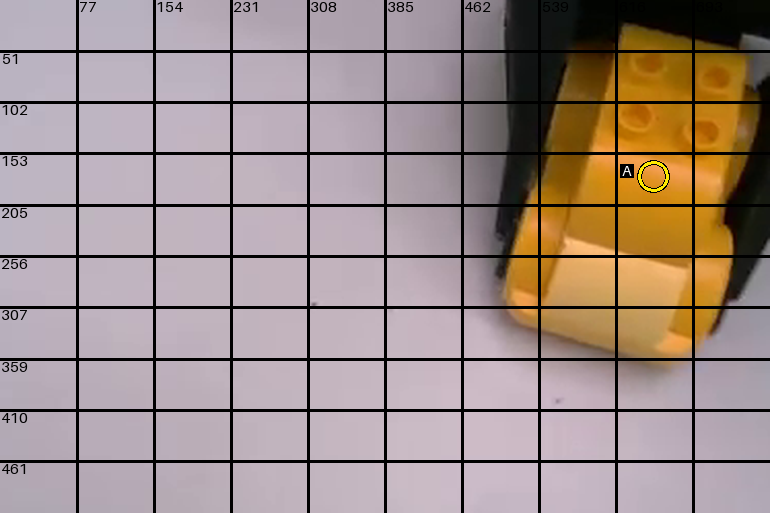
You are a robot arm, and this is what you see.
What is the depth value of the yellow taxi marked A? around 19.2 centimetres
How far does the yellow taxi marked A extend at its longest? around 8.3 centimetres
